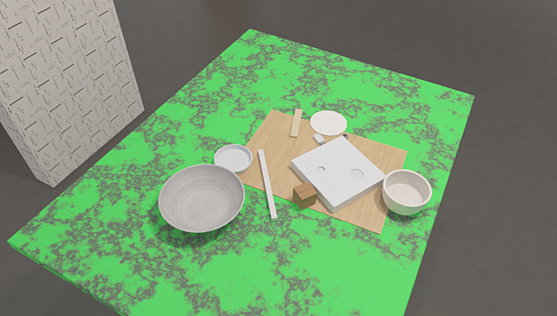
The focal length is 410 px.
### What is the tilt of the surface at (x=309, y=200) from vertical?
1 degree

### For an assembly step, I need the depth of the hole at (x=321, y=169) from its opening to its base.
0.2 in

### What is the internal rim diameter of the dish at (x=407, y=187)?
3.6 in

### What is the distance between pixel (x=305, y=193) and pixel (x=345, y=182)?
4.0 in

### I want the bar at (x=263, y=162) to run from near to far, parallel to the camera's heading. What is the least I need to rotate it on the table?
11 degrees

